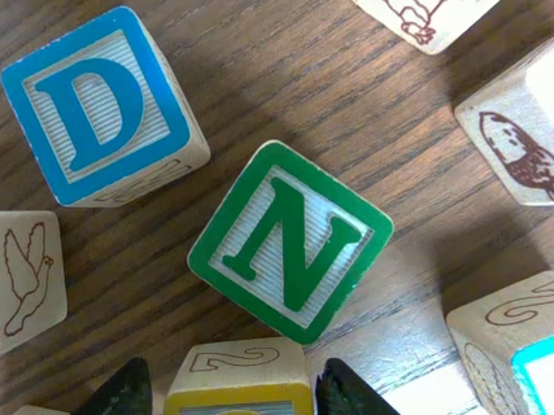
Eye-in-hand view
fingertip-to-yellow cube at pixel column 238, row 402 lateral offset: 0.2 centimeters right
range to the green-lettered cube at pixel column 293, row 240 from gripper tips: 3.9 centimeters
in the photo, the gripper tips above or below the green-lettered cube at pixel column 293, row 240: below
